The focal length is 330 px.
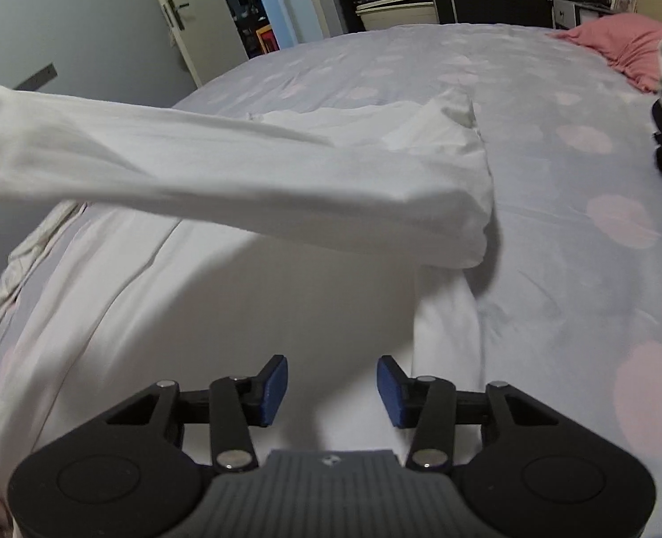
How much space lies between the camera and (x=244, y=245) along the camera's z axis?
0.897 ft

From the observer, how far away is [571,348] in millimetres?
143

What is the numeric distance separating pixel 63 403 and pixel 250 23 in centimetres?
425.0

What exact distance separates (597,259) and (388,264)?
0.489ft

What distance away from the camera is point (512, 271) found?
18.9 centimetres

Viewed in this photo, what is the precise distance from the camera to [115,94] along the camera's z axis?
4.722 ft

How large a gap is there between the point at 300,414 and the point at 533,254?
0.577ft

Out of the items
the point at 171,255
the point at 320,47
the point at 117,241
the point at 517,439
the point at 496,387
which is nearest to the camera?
the point at 517,439

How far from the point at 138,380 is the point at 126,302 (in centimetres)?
9.8

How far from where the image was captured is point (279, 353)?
0.630ft

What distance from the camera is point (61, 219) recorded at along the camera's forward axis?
1.691 feet

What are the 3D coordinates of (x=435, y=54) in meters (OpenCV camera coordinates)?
(0.231, -0.488, 0.615)

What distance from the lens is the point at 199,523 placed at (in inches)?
1.45

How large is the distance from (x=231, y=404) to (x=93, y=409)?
0.21m

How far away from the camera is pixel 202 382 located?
0.623 ft

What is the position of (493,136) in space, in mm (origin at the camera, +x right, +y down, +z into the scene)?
(171, -142, 304)

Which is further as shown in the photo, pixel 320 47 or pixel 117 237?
pixel 320 47

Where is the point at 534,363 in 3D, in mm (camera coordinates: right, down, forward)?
(106, 48, 145)

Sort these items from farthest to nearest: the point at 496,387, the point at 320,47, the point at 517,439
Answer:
the point at 320,47
the point at 496,387
the point at 517,439

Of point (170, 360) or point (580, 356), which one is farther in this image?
point (170, 360)

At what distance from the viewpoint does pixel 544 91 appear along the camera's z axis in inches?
14.78

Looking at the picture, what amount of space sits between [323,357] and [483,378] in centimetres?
8.8

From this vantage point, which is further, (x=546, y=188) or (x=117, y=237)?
(x=117, y=237)
